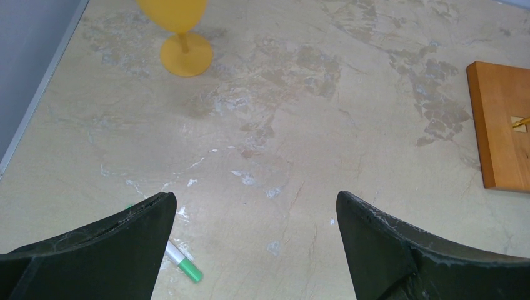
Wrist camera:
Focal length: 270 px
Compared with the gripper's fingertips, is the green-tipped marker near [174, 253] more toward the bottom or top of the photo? bottom
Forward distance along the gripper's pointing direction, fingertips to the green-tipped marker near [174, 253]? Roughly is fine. 43 mm
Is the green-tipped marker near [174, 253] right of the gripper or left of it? left
